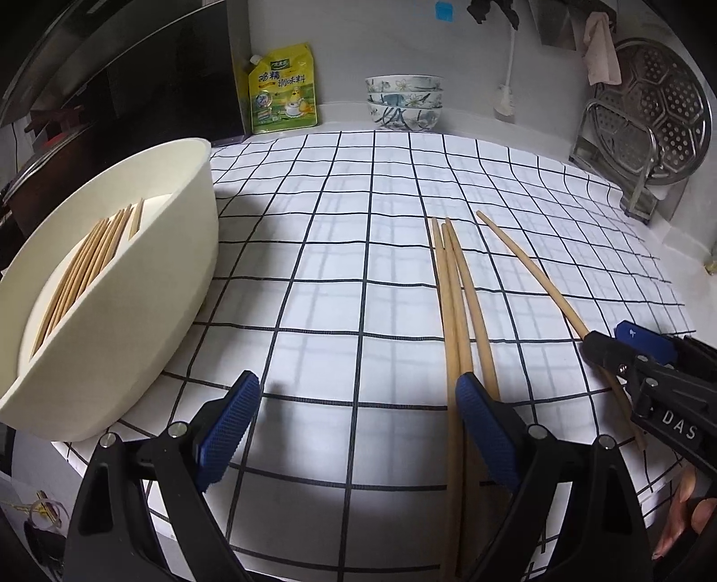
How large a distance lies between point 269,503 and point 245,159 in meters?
0.376

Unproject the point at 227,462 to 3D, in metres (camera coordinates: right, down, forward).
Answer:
(-0.043, 0.054, 0.072)

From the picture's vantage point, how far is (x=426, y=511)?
8.7cm

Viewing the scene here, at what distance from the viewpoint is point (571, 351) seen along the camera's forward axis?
0.441ft

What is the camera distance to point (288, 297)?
0.538 ft

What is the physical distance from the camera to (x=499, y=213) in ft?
0.751

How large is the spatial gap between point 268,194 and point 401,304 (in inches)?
7.12

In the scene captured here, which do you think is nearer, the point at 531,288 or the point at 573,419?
the point at 573,419

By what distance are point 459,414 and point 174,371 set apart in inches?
6.06

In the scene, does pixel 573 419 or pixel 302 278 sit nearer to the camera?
pixel 573 419

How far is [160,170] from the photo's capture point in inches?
8.06

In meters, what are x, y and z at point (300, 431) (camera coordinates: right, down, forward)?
(-0.026, 0.059, 0.112)

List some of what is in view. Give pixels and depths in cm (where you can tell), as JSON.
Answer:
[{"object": "metal steamer rack", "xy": [649, 120]}, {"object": "single chopstick", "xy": [535, 271], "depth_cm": 17.9}, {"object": "cream tub", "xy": [148, 291], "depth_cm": 9.4}, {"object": "yellow seasoning pouch", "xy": [282, 90], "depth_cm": 37.6}]

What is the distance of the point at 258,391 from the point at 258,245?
0.126 meters

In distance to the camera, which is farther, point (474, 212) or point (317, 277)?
point (474, 212)

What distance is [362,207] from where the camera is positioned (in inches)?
8.98

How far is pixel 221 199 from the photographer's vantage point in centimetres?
24.9

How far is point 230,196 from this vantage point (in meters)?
0.251
